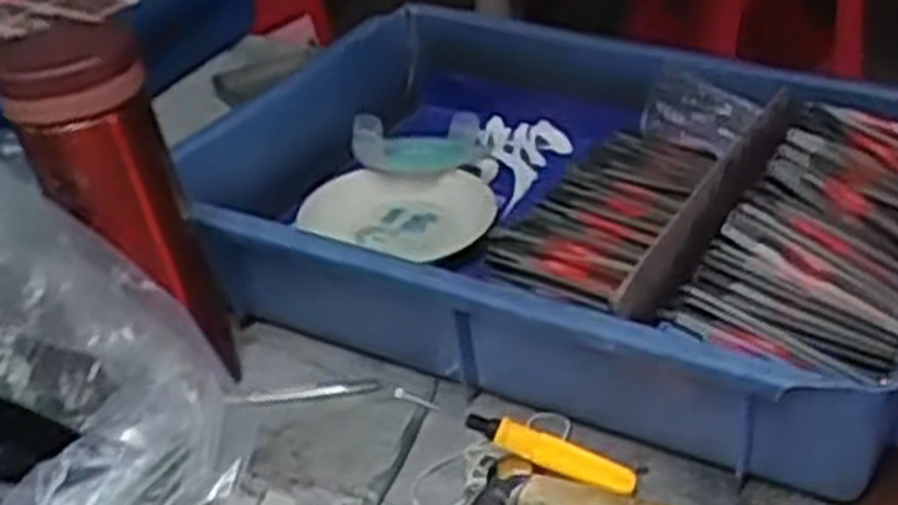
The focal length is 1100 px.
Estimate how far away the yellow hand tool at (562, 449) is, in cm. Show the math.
Opposite edges: (465, 420), (636, 485)
Real size parallel to the image plane ≈ 8.6 cm
Size in pixels = √((636 - 465)² + (485 - 420)²) = 183 px
Distance = focal length · real size / size in pixels = 1100 · 8.6 / 183 = 51.7 cm
